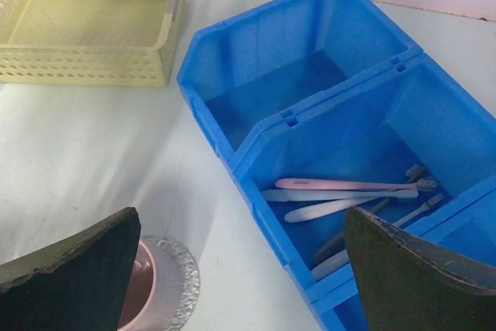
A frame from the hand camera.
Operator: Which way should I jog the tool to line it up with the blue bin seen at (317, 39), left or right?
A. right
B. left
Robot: A
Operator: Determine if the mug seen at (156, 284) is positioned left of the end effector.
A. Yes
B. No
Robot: A
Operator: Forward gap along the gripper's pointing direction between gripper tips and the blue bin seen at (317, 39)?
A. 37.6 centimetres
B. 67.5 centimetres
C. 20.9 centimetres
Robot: A
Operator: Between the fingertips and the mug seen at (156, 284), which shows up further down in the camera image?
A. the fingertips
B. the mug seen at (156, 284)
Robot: B
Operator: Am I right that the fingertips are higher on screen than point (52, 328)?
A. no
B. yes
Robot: B
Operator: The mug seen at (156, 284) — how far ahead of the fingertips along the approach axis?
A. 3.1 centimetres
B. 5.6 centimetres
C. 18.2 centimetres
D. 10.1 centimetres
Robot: A
